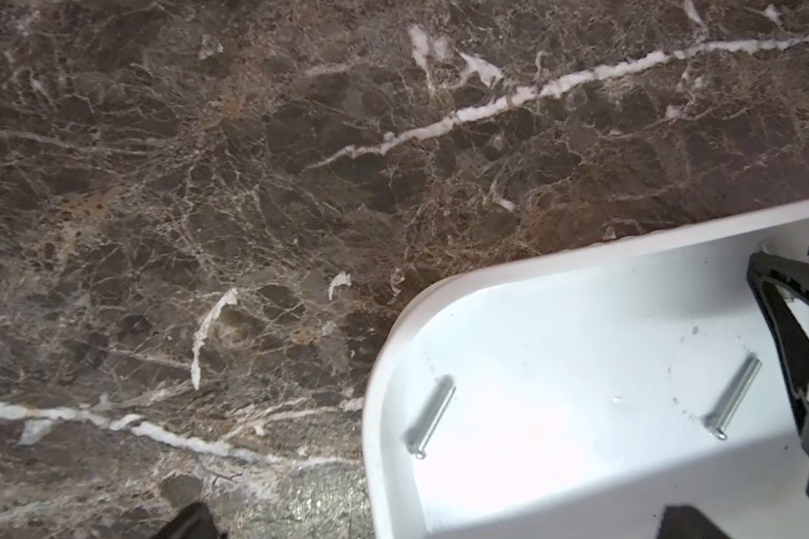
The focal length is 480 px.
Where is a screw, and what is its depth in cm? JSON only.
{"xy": [718, 418], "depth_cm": 24.6}
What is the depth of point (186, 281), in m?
0.193
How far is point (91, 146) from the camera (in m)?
0.183
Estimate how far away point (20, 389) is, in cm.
18.4
